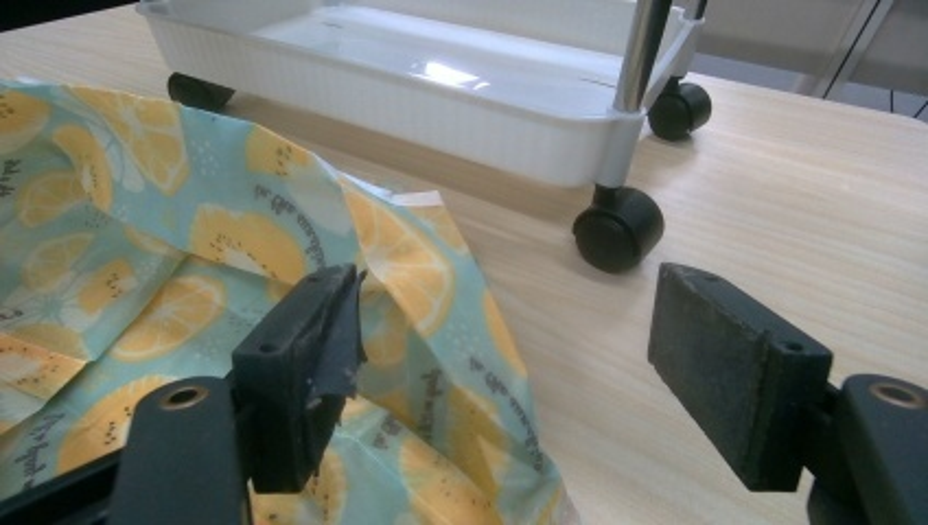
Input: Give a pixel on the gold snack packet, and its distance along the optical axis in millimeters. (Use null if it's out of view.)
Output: null
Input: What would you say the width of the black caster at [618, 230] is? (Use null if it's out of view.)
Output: About 36 mm.
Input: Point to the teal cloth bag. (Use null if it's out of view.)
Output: [165, 272]
